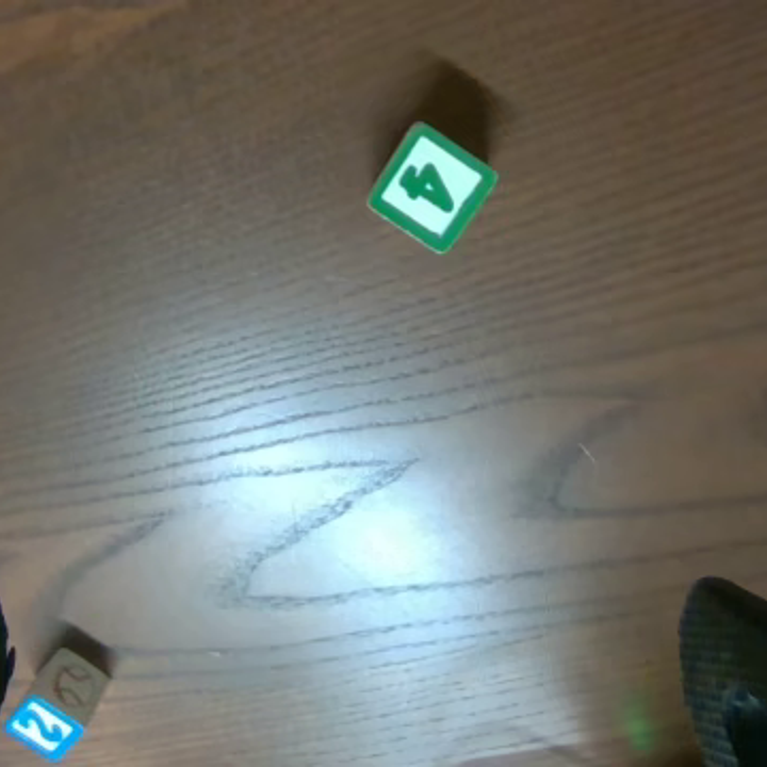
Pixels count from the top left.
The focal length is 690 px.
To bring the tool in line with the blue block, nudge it left.
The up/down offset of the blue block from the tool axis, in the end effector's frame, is 20 centimetres down.
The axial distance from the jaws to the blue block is 15 centimetres.
